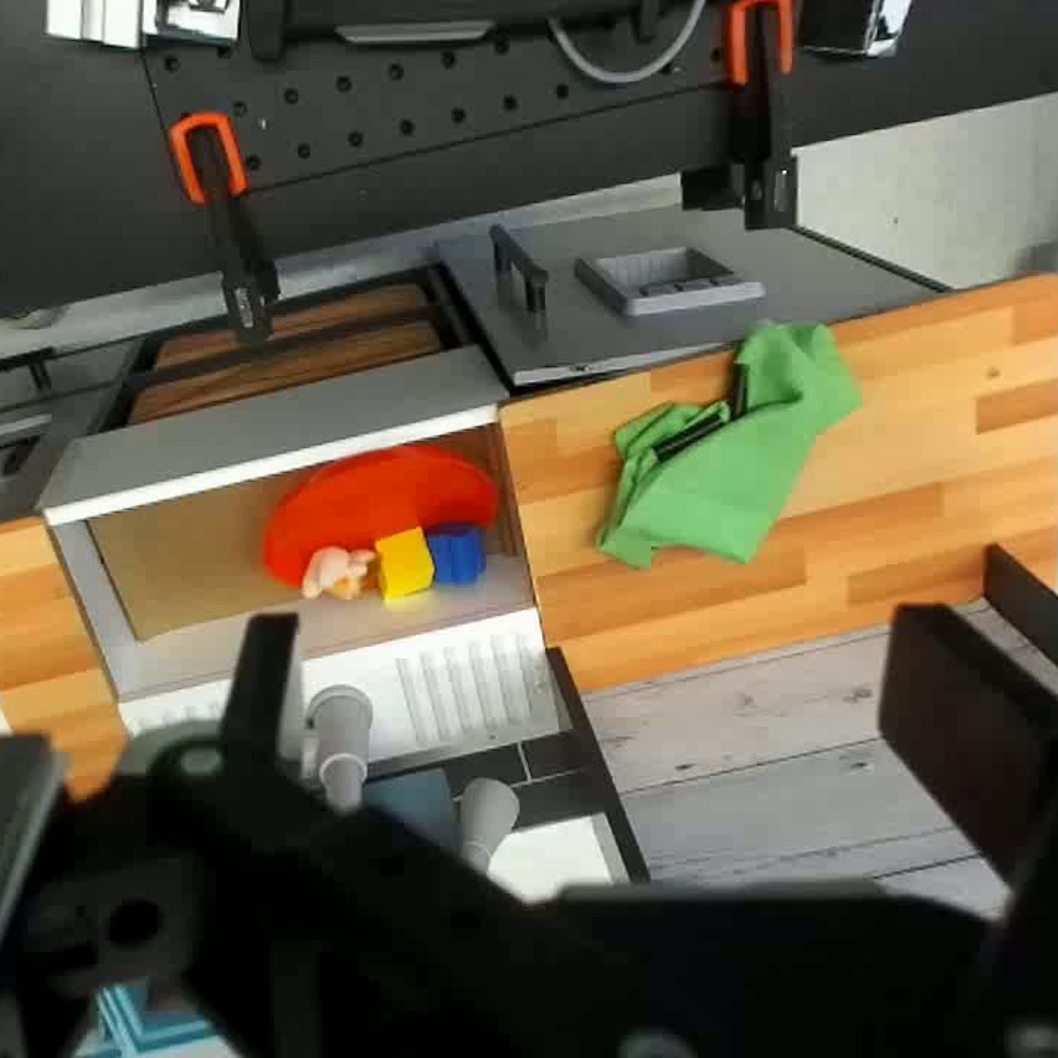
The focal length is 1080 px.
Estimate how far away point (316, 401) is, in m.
0.876
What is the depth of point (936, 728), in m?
0.147
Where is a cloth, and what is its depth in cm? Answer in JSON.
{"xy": [725, 472], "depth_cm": 72.7}
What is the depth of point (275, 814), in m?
0.103
